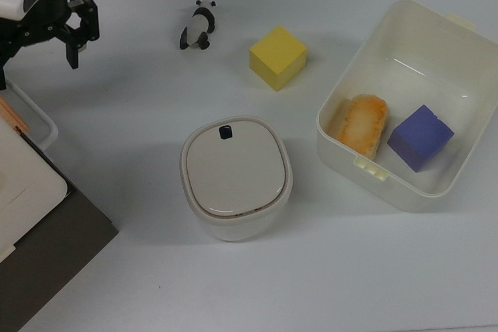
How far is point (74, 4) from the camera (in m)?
0.687
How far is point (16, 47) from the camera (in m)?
0.663
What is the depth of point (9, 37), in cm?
65.5
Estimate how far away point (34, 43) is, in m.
0.682
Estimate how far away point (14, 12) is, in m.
0.543
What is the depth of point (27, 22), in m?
0.623
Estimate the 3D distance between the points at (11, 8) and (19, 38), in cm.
12.3
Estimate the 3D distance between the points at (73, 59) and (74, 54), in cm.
0.9
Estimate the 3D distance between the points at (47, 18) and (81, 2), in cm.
6.8
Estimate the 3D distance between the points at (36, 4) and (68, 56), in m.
0.155
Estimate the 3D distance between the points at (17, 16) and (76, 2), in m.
0.147
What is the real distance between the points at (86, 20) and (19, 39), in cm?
8.0
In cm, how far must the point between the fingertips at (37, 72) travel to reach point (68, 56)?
4.2
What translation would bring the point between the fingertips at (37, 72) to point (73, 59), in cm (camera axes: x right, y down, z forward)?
4.3, -1.7, 0.5
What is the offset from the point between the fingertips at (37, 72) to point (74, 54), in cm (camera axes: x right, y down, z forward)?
4.6, -2.2, -0.1
